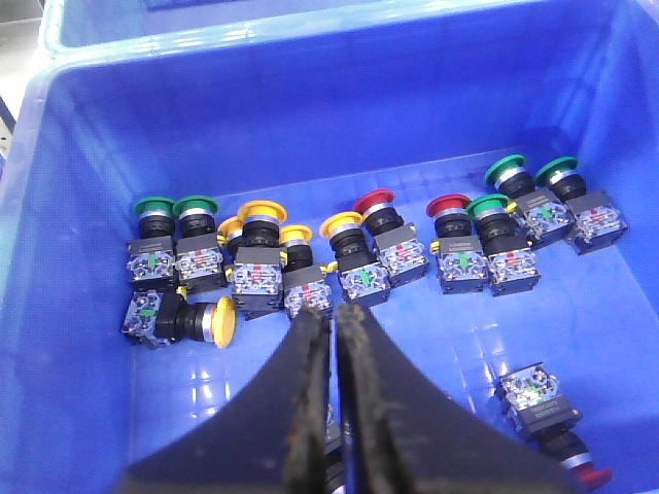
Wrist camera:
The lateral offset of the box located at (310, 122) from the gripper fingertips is 1.1 centimetres to the left.
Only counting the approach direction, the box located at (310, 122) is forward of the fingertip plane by 31.0 centimetres.
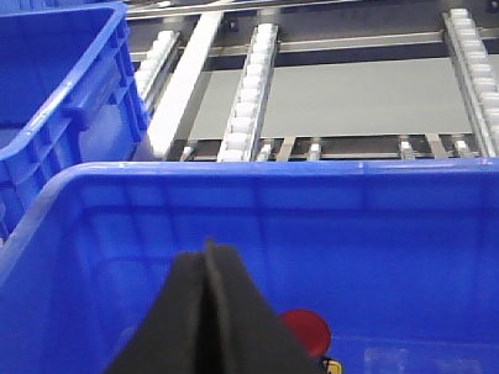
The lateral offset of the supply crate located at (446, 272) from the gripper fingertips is 16.4 centimetres to the right.
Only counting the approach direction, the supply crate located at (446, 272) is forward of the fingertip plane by 24.2 centimetres.
